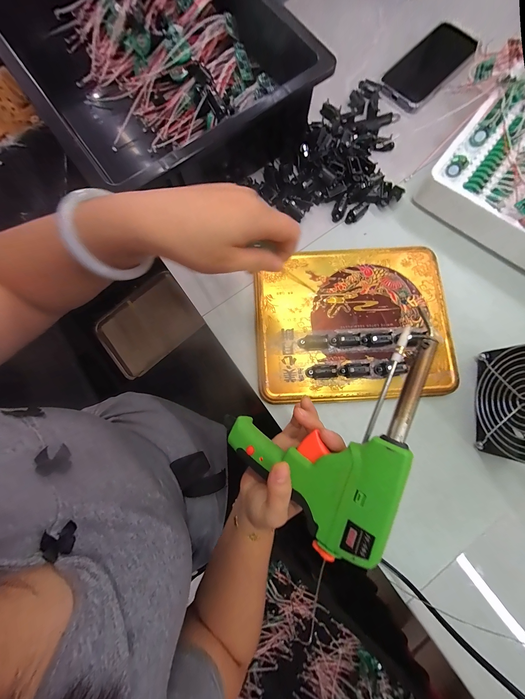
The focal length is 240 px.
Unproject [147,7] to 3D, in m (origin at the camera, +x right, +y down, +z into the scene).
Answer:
(-0.162, -0.482, 0.343)

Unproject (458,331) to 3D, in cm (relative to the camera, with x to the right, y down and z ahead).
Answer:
(27.0, -2.4, 33.5)

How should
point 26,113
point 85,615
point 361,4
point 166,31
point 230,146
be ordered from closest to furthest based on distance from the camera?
point 85,615 → point 230,146 → point 166,31 → point 361,4 → point 26,113

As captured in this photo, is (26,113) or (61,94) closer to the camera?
(61,94)

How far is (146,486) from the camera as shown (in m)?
0.239

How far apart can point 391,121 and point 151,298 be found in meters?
0.806

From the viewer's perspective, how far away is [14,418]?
193 mm

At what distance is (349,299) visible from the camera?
12.19 inches

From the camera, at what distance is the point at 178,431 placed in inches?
15.19

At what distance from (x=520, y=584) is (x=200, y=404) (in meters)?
0.484

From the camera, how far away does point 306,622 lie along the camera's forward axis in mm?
539

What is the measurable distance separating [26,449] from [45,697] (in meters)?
0.135

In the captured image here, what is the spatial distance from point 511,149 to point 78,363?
1.019 meters

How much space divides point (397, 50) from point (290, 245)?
19.25 inches

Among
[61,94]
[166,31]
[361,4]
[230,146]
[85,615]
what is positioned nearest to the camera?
[85,615]

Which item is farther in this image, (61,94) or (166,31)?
(61,94)

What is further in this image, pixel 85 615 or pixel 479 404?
pixel 479 404

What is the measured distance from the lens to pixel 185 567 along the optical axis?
222mm

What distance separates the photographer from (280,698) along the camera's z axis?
1.727 ft

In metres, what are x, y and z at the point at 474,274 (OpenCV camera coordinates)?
(0.288, -0.102, 0.331)

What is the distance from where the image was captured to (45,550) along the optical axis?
162 mm

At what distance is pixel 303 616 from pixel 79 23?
3.915 feet

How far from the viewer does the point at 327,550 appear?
0.175m
